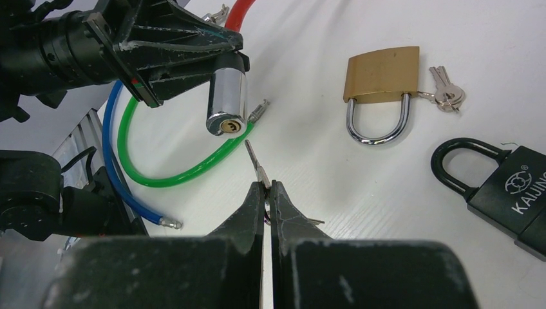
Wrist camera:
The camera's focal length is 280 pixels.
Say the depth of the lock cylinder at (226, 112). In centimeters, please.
16.2 cm
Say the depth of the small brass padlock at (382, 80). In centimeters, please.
25.8 cm
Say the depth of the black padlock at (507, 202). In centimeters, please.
17.0 cm
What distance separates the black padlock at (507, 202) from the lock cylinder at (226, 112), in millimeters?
180 mm
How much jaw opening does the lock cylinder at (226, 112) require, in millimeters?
23 mm
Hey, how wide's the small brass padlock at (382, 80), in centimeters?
6.4 cm
